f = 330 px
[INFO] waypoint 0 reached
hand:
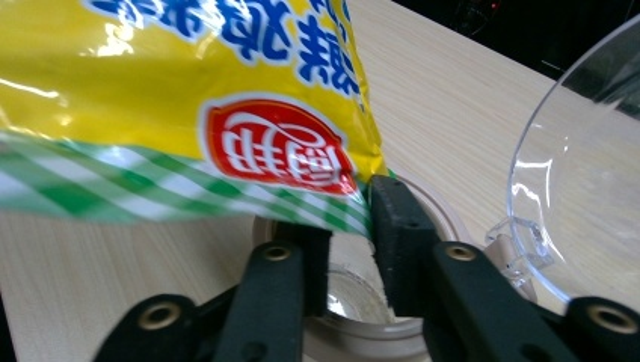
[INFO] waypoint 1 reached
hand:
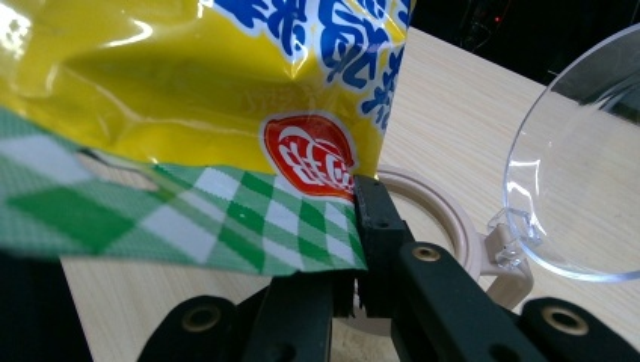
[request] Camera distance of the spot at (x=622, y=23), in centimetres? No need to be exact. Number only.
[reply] 144
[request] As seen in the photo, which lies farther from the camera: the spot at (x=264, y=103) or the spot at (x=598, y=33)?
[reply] spot at (x=598, y=33)
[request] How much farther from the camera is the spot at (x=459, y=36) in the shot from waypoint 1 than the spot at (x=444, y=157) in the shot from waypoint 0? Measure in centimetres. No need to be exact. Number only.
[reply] 139
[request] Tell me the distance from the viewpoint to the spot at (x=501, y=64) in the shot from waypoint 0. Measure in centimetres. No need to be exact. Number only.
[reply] 46
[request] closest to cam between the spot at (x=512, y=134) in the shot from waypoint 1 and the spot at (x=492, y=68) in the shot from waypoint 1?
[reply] spot at (x=512, y=134) in the shot from waypoint 1
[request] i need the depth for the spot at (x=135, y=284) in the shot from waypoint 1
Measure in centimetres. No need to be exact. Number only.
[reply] 21
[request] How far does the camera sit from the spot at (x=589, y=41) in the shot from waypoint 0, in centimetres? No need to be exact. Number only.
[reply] 153
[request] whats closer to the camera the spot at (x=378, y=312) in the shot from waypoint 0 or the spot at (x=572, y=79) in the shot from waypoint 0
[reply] spot at (x=572, y=79) in the shot from waypoint 0
